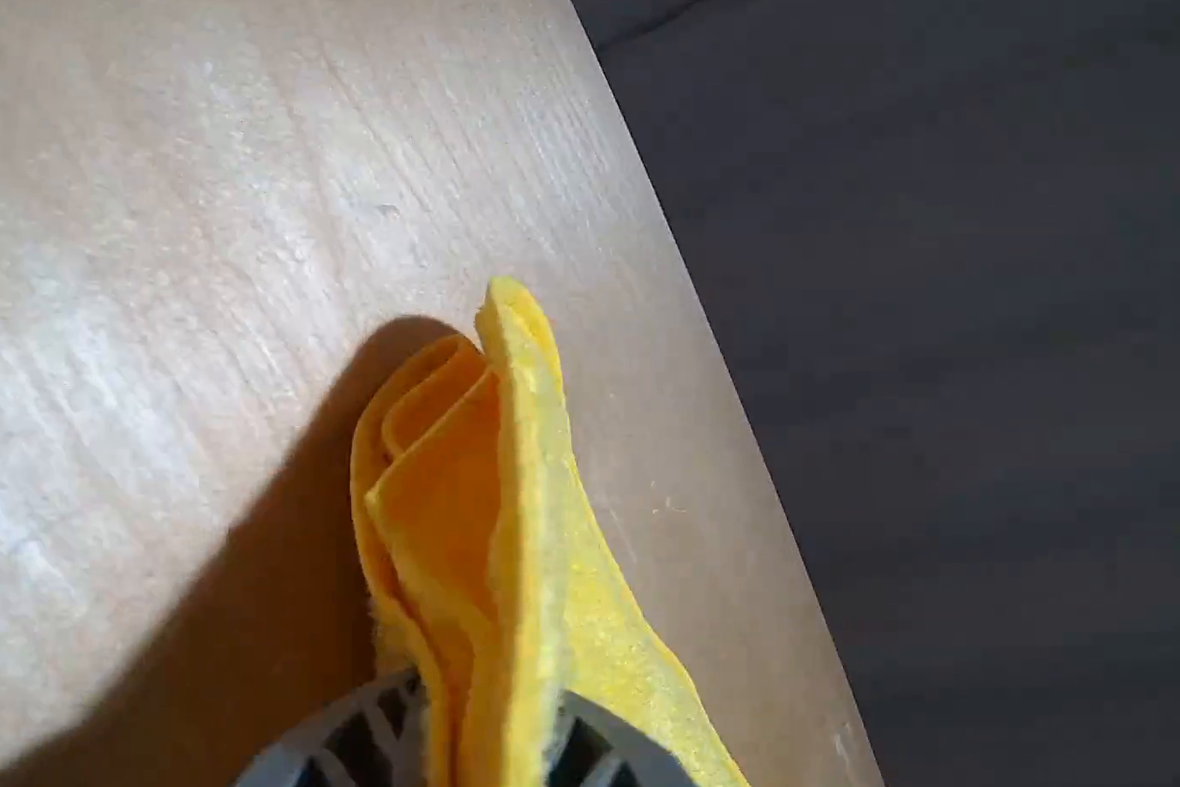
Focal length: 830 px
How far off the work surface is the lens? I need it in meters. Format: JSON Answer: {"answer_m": 0.125}
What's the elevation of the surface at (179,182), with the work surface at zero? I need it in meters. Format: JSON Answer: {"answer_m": 0.000}
